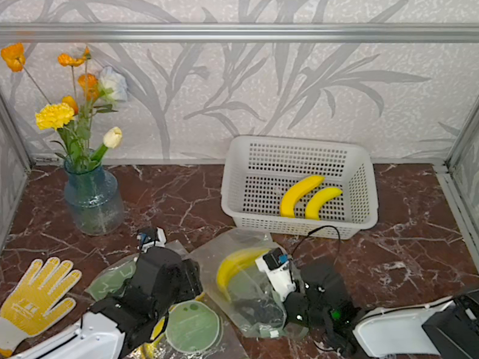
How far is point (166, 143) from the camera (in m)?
1.234
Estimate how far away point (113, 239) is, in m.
1.080
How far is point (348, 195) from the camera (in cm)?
114.1
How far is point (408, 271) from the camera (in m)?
1.020
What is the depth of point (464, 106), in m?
1.144
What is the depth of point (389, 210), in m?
1.145
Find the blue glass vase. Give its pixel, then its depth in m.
(93, 199), 1.000 m
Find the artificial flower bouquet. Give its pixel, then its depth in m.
(71, 118), 0.880 m
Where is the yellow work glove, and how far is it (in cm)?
(39, 301), 95.8 cm
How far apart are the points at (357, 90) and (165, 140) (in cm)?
51.7
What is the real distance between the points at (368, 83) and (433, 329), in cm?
73.8
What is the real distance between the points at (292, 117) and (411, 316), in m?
0.695
